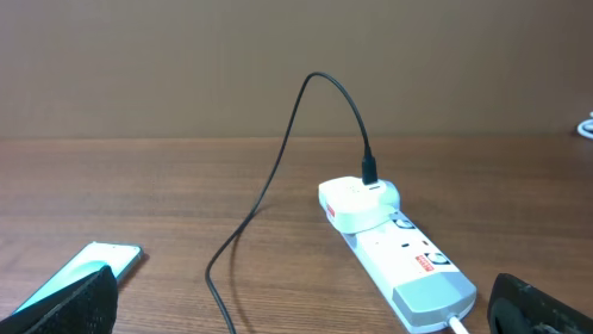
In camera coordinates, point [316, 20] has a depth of 563 millimetres.
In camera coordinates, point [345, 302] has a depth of 332 millimetres.
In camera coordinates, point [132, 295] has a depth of 359 millimetres.
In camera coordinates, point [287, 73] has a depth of 609 millimetres.
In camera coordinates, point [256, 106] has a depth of 645 millimetres.
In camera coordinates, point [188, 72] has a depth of 633 millimetres.
